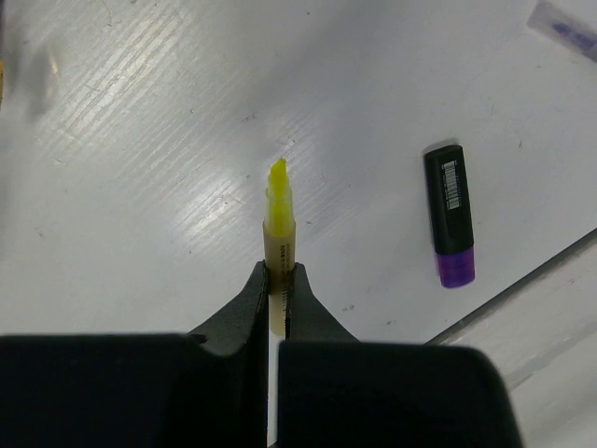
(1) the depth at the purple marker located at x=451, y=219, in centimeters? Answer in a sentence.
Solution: Looking through the camera, the purple marker located at x=451, y=219 is about 24.1 centimeters away.
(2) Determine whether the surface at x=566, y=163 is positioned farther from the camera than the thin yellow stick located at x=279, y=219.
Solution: yes
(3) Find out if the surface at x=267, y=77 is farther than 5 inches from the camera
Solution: yes
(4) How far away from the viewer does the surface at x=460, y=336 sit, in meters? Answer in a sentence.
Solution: The distance from the camera to the surface at x=460, y=336 is 0.314 meters.
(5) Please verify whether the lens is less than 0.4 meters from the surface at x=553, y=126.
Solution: yes
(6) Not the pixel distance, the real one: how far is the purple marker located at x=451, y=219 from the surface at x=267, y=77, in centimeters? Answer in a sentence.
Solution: The estimated distance from the surface at x=267, y=77 to the purple marker located at x=451, y=219 is 14.7 centimeters.
